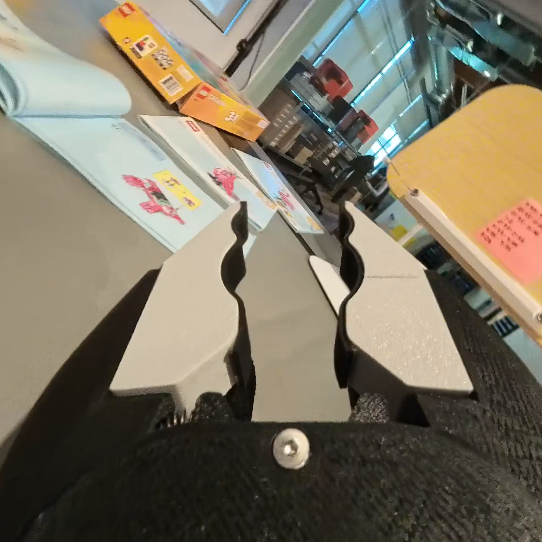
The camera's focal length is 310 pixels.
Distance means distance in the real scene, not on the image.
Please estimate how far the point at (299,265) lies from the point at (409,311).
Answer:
About 32.8 centimeters.
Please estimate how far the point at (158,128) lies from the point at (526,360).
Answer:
About 463.0 centimeters.
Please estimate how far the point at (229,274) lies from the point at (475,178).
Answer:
About 40.4 centimeters.
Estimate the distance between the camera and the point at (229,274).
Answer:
About 10.1 centimeters.
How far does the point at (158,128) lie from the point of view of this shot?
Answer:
About 36.6 centimeters.
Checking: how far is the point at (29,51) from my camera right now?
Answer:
About 24.7 centimeters.
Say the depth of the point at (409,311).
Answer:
About 7.9 centimeters.
